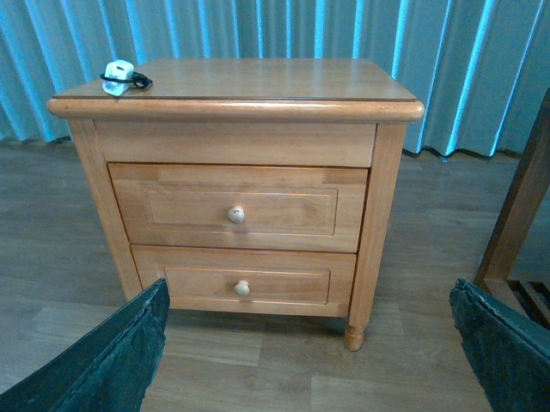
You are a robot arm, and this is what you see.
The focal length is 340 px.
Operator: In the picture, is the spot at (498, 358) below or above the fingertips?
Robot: Below.
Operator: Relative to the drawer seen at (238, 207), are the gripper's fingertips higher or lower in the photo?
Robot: Lower.
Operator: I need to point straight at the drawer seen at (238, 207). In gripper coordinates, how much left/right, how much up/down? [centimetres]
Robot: Left: 6.5 cm, down: 18.2 cm.
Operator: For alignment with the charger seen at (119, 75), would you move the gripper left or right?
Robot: Left.
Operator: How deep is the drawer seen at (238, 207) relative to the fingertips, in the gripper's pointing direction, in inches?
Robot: 14.5 in.
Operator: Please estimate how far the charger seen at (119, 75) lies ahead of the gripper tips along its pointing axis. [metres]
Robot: 0.365 m.
